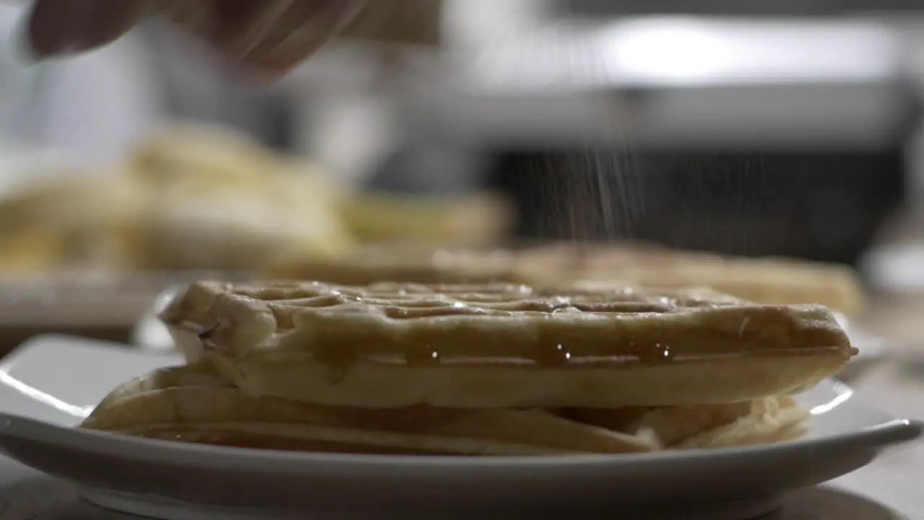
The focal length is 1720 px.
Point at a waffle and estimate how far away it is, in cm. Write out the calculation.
Pixel: (414, 425)
Endpoints: (92, 414), (791, 430)
Span in pixels = sqrt((791 - 92)^2 + (430 - 414)^2) = 699 px
True span: about 15.0 cm
Distance from the camera = focal length * true span / span in pixels = 1720 * 15.0 / 699 = 36.9 cm
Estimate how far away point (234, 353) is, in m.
0.366
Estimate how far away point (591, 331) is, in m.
0.363
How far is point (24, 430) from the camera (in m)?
0.353
